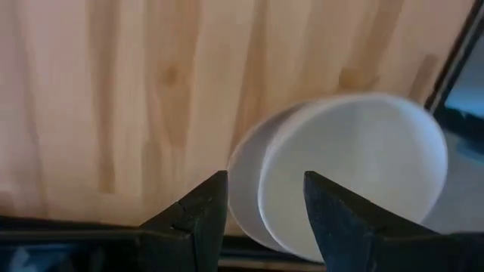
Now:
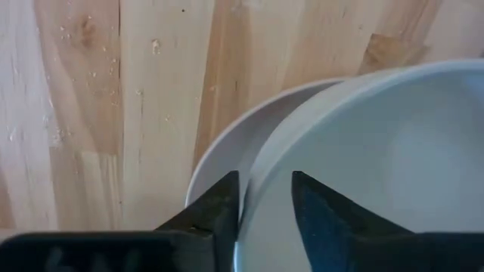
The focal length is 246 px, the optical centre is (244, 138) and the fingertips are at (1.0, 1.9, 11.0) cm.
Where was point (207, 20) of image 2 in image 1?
[242, 65]
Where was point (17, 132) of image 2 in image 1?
[124, 134]
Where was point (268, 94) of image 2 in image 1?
[278, 106]
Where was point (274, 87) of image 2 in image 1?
[282, 102]
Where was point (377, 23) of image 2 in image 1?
[345, 61]
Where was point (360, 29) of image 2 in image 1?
[333, 63]
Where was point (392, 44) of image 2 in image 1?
[356, 73]
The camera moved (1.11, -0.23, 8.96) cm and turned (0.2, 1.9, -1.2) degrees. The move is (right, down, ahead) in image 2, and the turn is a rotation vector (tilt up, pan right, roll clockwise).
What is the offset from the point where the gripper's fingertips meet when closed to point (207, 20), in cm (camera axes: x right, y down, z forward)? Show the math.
In image 1: (242, 65)
Lens distortion: small
Without the rotation = (242, 65) rotated by (-0.2, -1.9, 1.2) degrees = (235, 66)
Parallax in y = 66 − 20 = 46 px
Pixels from centre = 66 − 138 = -72 px
Depth = (focal length × move down − pixels from centre × move ahead) / parallax = (246 × (-0.23) − (-72) × 8.96) / 46 = (-56.58 − (-645.12)) / 46 = 588.54 / 46 = 12.8 cm
Right of the camera = (x − centre x) × depth / focal length = (207 − 244) × 12.8 / 246 = -1.9 cm
Down from the camera = (y − centre y) × depth / focal length = (20 − 138) × 12.8 / 246 = -6.1 cm
From the fingertips = (right, down, depth) − fingertips = (-1.9, -6.1, 12.8) − (1.0, 1.9, 11.0) = (-2.9, -8.0, 1.8) cm
Between the fingers? no
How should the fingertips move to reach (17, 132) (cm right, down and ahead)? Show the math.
In image 1: (124, 134)
Lens distortion: small
Without the rotation = (124, 134) rotated by (-0.2, -1.9, 1.2) degrees = (114, 132)
Parallax in x = 114 − 17 = 97 px
Pixels from centre = 114 − 244 = -130 px
Depth = (focal length × move right − pixels from centre × move ahead) / parallax = (246 × 1.11 − (-130) × 8.96) / 97 = (273.06 − (-1164.8)) / 97 = 1437.86 / 97 = 14.8 cm
Right of the camera ≈ -13.9 cm
Down from the camera ≈ -0.4 cm
From the fingertips = (right, down, depth) − fingertips = (-13.9, -0.4, 14.8) − (1.0, 1.9, 11.0) = (-14.9, -2.3, 3.8) cm
Between the fingers? no
